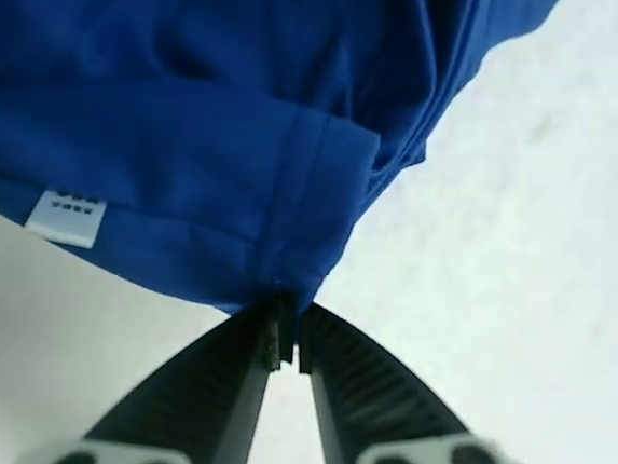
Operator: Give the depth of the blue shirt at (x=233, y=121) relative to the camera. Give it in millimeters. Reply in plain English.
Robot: From where the picture was taken, the blue shirt at (x=233, y=121) is about 134 mm away.
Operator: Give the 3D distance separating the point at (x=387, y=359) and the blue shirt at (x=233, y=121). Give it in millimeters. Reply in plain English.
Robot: The distance separating the point at (x=387, y=359) and the blue shirt at (x=233, y=121) is roughly 75 mm.
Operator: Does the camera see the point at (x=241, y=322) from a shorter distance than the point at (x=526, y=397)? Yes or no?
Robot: Yes.
